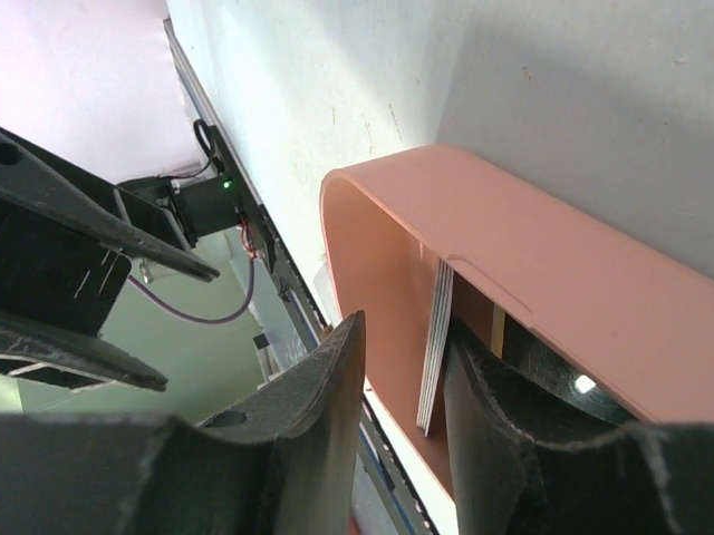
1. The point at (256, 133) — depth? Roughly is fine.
43 cm
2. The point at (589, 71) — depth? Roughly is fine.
10 cm
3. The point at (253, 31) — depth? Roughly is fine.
33 cm
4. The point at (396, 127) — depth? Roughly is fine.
19 cm
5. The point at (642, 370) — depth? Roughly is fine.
7 cm
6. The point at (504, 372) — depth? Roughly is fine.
9 cm
